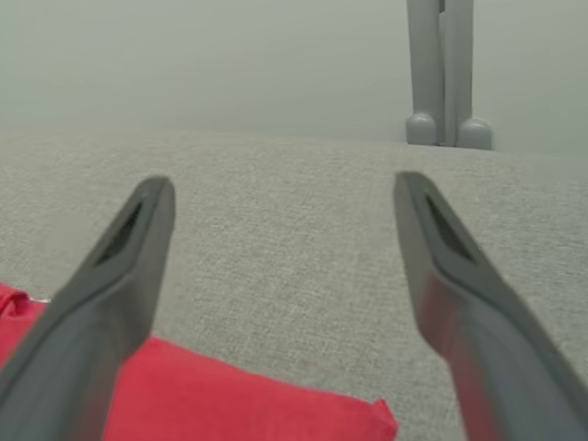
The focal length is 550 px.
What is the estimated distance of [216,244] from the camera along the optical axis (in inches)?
13.97

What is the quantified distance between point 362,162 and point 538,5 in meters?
0.334

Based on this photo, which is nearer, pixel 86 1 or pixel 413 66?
pixel 413 66

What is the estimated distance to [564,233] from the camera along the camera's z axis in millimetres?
320

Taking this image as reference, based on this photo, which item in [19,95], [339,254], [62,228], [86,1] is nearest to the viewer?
[339,254]

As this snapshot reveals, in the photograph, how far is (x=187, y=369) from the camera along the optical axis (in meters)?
0.225

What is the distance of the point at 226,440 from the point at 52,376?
0.487 ft

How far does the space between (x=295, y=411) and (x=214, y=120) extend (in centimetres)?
73.2

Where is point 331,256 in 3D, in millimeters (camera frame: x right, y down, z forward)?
(22, 20, 328)

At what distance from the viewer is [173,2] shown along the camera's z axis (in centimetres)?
78.2

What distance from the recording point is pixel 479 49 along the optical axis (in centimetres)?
65.0

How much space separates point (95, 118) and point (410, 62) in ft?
1.979

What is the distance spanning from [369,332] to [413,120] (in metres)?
0.519

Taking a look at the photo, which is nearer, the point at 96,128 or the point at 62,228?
the point at 62,228

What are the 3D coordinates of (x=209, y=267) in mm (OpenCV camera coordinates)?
(-51, 28, 337)

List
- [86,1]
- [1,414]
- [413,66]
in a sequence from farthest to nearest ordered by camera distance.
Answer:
[86,1]
[413,66]
[1,414]

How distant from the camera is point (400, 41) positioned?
689mm

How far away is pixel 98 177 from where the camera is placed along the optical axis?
1.497 ft

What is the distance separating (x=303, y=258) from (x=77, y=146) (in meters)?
0.315

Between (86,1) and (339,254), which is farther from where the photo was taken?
(86,1)

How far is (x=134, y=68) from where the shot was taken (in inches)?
34.99

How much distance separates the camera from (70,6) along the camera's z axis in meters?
0.860

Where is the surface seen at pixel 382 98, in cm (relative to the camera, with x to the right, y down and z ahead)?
(12.3, -16.9, 74.8)
